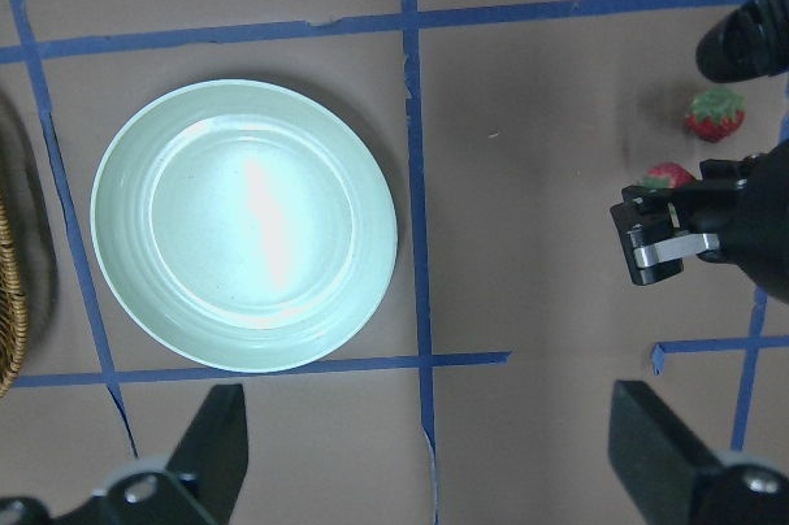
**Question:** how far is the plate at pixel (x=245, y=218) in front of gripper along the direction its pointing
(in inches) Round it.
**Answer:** 10

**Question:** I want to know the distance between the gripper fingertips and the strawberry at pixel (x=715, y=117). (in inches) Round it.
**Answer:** 12

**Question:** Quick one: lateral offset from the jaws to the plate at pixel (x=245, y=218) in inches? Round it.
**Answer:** left by 4

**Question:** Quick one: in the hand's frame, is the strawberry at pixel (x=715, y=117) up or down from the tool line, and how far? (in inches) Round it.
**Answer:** up by 3

